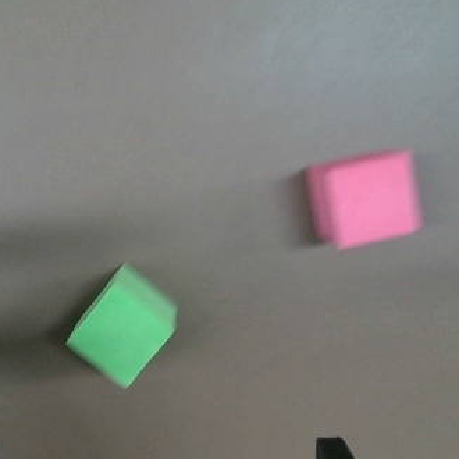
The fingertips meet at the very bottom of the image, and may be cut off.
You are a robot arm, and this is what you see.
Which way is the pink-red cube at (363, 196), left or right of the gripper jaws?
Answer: Right
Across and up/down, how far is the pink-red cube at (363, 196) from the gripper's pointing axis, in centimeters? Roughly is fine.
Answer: Right 13 centimeters, up 7 centimeters
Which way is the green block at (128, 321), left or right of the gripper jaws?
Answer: Left
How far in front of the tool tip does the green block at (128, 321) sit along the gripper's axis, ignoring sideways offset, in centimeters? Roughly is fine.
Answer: About 23 centimeters
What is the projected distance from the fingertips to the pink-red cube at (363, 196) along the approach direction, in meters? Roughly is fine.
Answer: About 0.23 meters
